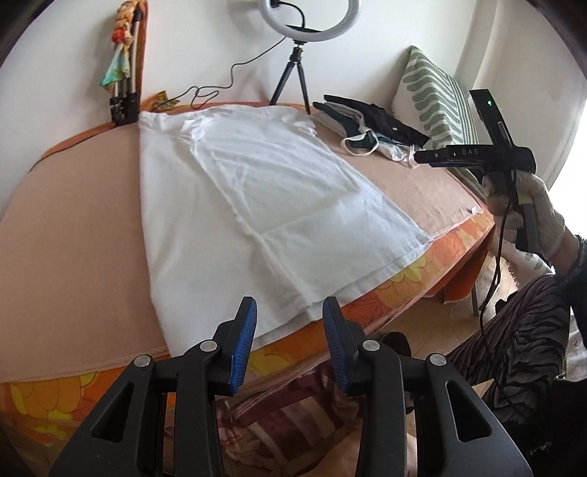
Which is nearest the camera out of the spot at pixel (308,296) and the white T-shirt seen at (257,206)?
The nearer one is the spot at pixel (308,296).
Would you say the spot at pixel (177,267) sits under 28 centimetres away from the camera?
Yes.
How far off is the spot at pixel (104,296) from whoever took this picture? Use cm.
13.2 centimetres or so.
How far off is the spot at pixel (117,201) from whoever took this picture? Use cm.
The spot at pixel (117,201) sits about 20.2 centimetres away.
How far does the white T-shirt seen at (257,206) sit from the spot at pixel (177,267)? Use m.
About 0.106 metres.
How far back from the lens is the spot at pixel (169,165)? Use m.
About 0.256 metres.
